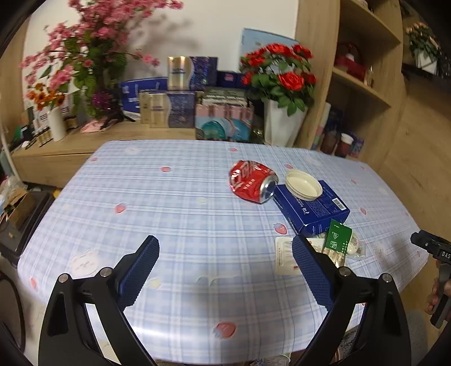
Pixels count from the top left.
(1) If the crushed red can at x=254, y=182 were turned to face the green packet at x=338, y=235, would it be facing to the left or right in the photo?
Solution: right
(2) Once the image is turned upside down by a half-turn rotation, is the green packet at x=338, y=235 on the right or left of the crushed red can at x=254, y=182?
Solution: left
